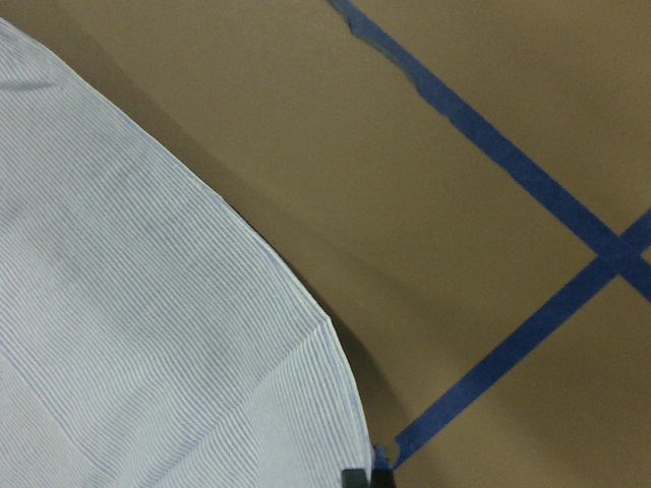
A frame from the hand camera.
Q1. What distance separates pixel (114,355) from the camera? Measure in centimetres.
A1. It's about 23.7 cm away.

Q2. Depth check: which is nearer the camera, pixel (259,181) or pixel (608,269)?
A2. Pixel (608,269) is nearer the lens.

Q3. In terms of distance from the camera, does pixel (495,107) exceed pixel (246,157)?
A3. no

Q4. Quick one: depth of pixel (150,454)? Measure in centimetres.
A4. Estimated at 22.5 cm.

